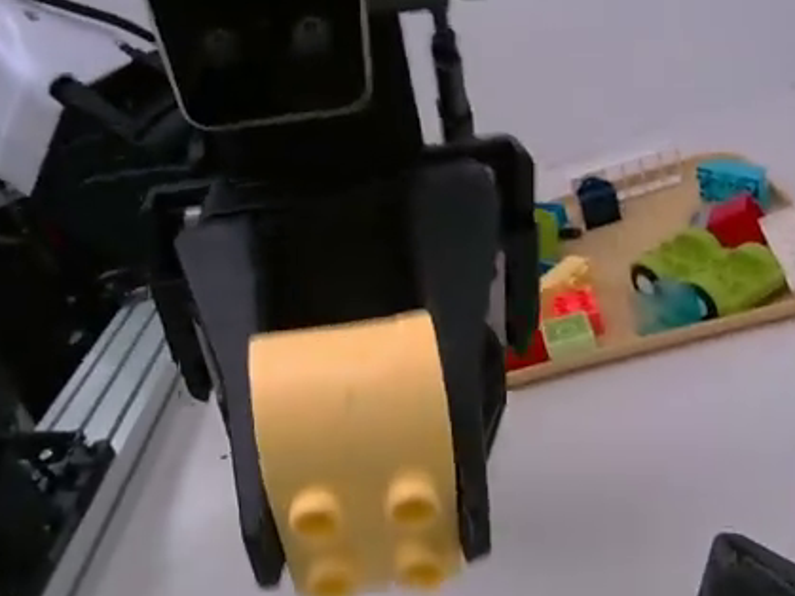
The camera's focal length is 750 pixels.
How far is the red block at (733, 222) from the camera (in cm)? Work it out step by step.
Physical size ≈ 3.6 cm
Opposite edges: (709, 227), (759, 217)
Apparent size = √((759 − 709)² + (227 − 217)²) = 51 px
Depth = focal length × physical size / apparent size = 750 × 3.6 / 51 = 52.9 cm
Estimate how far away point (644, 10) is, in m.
0.750
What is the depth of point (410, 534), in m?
0.124
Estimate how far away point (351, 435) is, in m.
0.119
